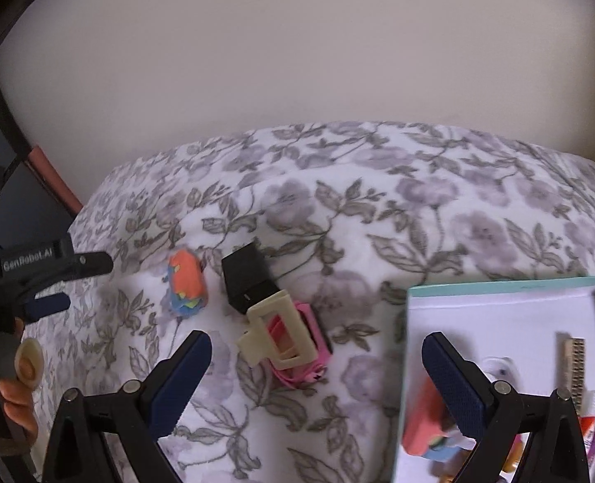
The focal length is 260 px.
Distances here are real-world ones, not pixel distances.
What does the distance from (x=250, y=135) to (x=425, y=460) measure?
19.49 inches

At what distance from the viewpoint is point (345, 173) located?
28.9 centimetres

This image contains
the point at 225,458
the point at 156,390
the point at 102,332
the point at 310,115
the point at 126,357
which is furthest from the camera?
the point at 310,115

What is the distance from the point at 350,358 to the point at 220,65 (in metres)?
0.486

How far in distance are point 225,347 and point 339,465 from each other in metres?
0.138

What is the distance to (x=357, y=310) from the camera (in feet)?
0.640

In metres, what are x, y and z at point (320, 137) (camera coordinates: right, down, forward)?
(0.033, -0.155, 0.357)

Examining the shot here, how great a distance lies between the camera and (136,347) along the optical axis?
0.758ft

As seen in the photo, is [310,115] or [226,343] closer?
[226,343]

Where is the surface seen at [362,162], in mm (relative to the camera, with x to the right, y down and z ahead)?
(78, -98, 295)

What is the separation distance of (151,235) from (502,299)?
1.419 ft

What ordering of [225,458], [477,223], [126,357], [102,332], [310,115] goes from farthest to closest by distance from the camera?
[310,115] > [102,332] > [126,357] > [477,223] > [225,458]

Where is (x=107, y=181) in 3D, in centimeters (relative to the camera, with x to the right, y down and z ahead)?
(-58.1, -19.3, 60.3)

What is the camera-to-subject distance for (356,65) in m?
0.303

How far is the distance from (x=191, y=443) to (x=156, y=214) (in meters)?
0.335

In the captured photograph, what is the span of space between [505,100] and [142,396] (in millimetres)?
481

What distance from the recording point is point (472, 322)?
0.511 ft

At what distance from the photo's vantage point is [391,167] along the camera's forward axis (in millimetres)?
279

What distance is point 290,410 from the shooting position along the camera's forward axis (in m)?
0.161

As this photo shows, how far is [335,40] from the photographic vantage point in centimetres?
28.3

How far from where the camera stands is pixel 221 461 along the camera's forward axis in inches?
5.64

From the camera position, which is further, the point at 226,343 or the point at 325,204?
the point at 325,204

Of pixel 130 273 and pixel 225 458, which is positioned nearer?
pixel 225 458
